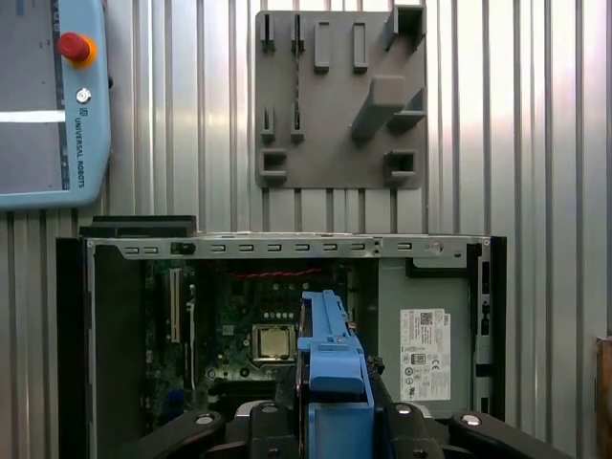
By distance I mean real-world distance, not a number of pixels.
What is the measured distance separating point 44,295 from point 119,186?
6.52 inches

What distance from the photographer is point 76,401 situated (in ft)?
0.983

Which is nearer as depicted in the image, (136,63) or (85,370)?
(85,370)

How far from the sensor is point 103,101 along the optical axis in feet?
1.393

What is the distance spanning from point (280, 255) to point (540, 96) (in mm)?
409

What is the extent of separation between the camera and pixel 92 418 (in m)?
0.305

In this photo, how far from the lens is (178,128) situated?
0.464m

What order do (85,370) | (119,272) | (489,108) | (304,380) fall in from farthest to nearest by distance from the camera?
(489,108)
(119,272)
(85,370)
(304,380)

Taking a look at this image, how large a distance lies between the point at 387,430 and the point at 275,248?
0.206m

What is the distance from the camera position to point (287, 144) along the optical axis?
0.460 metres

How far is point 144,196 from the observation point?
46.4 centimetres

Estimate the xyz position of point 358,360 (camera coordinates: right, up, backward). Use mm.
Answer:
(18, -43, -130)

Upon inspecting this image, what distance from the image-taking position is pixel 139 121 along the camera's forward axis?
1.523ft

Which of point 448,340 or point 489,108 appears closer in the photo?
point 448,340

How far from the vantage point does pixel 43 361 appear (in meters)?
0.470

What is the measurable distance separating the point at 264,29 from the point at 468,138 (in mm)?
280

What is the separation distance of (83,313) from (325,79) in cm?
35.8

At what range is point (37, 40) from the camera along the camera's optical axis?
16.78 inches

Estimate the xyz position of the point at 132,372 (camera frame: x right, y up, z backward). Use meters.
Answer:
(-0.184, -0.147, -0.402)

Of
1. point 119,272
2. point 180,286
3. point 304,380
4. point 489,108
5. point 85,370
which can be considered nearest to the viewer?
point 304,380

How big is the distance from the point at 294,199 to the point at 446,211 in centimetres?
19.0

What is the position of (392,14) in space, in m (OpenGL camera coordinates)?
(0.101, 0.253, -0.432)

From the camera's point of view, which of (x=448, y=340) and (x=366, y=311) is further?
(x=366, y=311)
